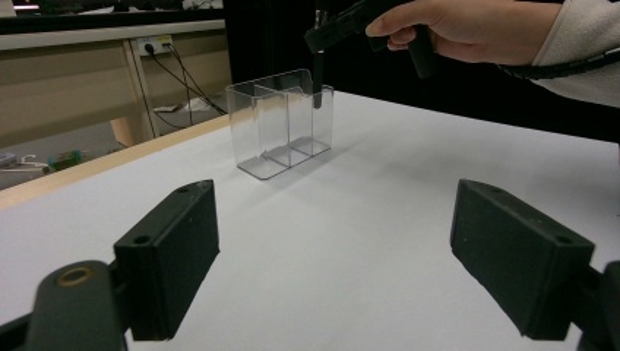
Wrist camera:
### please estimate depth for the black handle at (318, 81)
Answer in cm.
40 centimeters.

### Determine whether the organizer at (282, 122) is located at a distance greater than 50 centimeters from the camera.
Nope.

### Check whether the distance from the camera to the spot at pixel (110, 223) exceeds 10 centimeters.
Yep.

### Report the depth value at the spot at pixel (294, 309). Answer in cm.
23 centimeters.

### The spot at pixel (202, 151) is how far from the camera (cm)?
44 centimeters.

